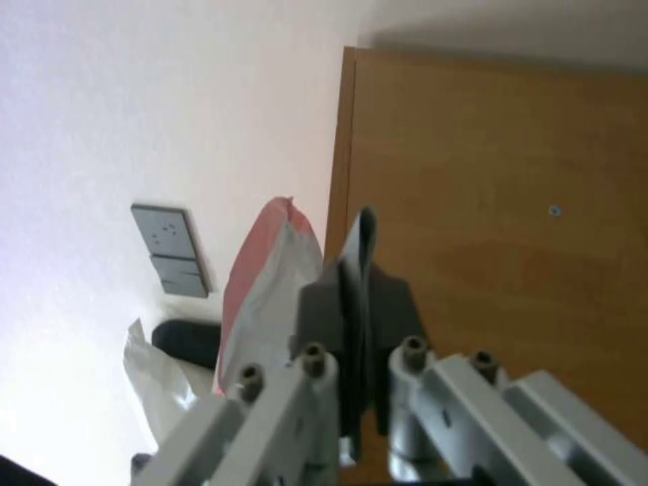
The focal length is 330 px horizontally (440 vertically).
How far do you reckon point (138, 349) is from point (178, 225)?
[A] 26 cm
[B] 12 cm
A
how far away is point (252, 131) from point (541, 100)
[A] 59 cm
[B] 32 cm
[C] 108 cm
B
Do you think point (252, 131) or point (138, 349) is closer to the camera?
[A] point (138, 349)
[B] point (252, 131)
B
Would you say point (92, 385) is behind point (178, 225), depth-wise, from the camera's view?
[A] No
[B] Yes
B
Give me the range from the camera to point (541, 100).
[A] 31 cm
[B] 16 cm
A
